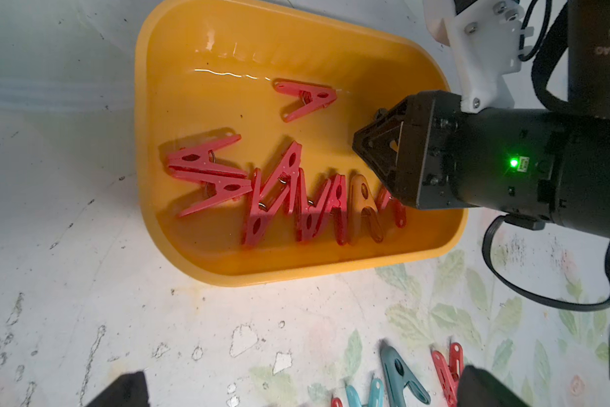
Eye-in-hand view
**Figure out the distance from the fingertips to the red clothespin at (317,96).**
23.3 cm

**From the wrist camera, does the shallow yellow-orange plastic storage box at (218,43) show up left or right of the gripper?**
Left

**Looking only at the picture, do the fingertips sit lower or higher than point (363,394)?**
Higher

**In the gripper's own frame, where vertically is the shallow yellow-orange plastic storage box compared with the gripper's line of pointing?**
6.4 cm up

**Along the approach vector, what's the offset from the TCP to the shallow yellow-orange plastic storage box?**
19.6 cm

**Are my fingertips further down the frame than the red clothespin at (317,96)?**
Yes

